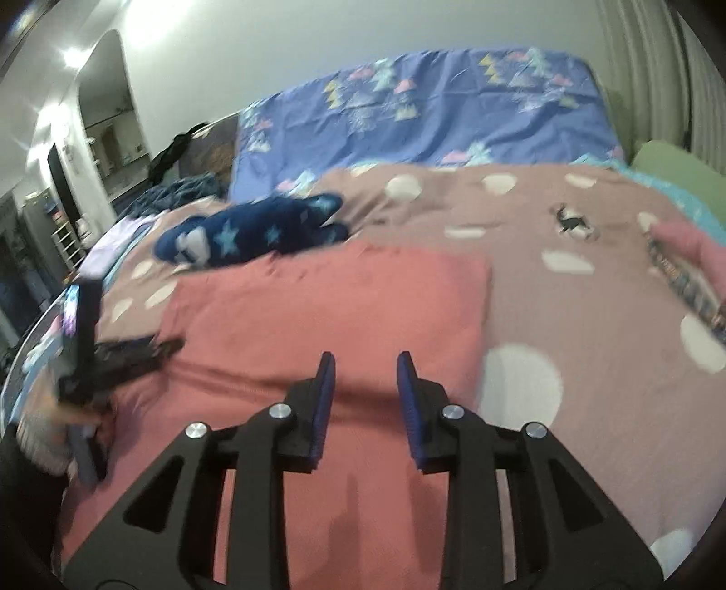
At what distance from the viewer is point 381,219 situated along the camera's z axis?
1.637 ft

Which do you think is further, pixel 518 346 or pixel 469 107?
pixel 469 107

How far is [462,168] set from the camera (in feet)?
1.818

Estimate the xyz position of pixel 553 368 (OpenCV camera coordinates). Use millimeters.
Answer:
(123, 54, 143)

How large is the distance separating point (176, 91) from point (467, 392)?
1.927m

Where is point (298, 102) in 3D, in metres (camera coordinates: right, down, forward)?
(-0.257, -0.717, 0.895)

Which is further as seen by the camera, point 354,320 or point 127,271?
point 127,271

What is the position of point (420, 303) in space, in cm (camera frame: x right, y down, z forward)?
(4.5, 1.4, 21.5)

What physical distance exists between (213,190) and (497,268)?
115.2 cm

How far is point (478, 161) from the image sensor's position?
731mm

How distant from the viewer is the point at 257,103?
0.944 meters

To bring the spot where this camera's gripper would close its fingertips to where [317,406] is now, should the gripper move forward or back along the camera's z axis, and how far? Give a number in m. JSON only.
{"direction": "back", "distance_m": 0.045}

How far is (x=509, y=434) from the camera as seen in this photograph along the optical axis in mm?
61

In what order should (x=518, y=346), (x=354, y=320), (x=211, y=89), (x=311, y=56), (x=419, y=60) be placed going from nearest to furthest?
(x=518, y=346), (x=354, y=320), (x=419, y=60), (x=311, y=56), (x=211, y=89)

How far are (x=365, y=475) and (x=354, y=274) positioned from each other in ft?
0.612

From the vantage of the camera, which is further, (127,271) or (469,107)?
(469,107)

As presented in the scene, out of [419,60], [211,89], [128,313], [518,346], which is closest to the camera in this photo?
[518,346]

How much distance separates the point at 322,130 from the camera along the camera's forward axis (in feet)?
2.928

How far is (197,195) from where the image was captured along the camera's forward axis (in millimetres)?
971

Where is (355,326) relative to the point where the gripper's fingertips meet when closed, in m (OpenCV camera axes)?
(-0.008, -0.004, 0.088)

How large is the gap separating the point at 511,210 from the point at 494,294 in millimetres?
292

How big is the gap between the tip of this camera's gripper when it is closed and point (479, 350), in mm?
79

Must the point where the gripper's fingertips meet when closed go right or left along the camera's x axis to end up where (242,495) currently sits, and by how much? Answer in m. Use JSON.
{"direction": "left", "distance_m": 0.028}

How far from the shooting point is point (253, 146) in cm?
97.0

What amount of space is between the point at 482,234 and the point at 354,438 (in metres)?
0.351

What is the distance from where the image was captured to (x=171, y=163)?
1115mm

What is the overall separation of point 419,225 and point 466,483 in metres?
0.444
